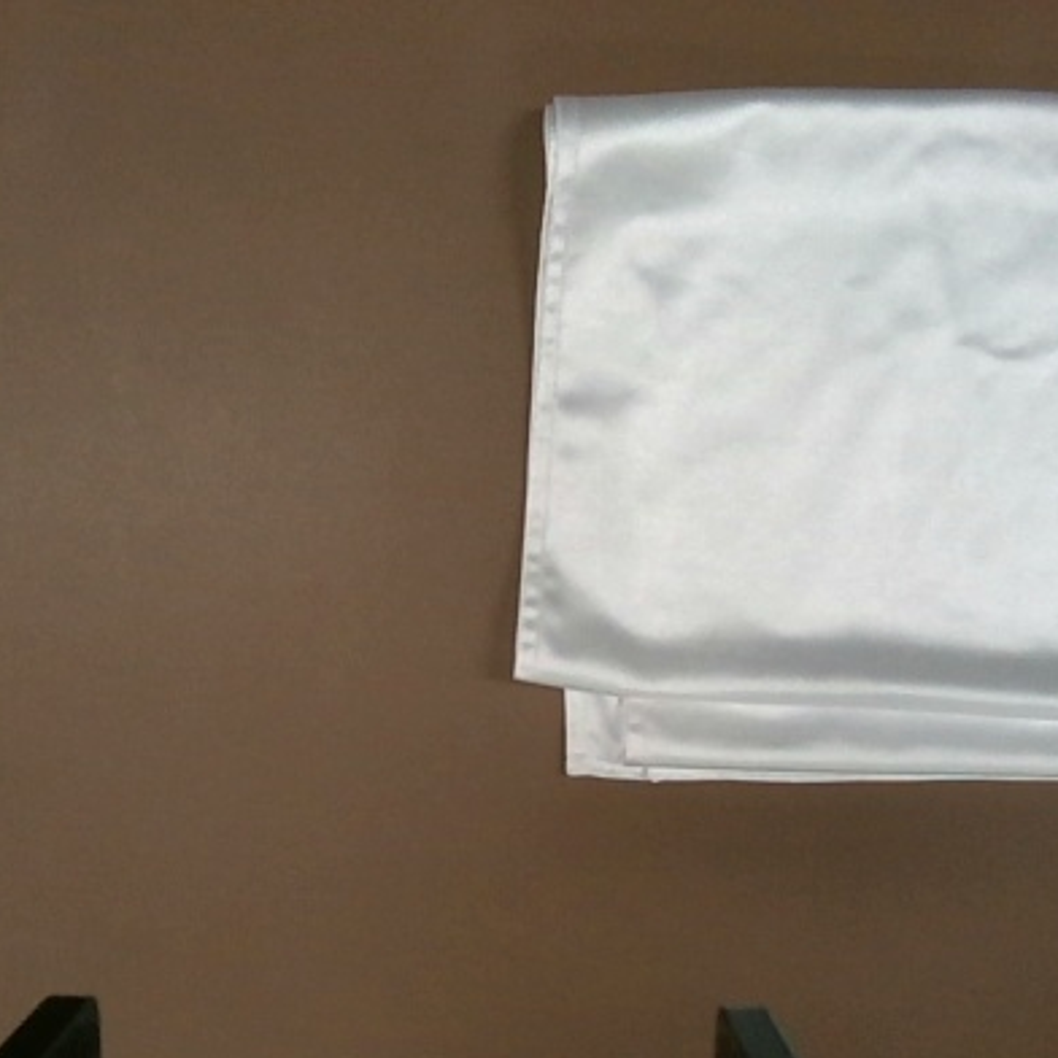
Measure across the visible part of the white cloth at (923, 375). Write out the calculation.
True size ~ 35.8 cm
Edge pixels: (923, 95), (923, 775)
Size in the image = 775 - 95 = 680 px
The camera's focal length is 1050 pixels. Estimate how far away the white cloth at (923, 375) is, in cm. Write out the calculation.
Distance from the camera = focal length * true size / size in the image = 1050 * 35.8 / 680 = 55.3 cm
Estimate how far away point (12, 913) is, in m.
0.60
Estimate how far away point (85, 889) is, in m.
0.59
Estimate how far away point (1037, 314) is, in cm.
55.3
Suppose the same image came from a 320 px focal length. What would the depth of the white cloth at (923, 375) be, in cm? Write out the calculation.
Distance from the camera = focal length * true size / size in the image = 320 * 35.8 / 680 = 16.8 cm
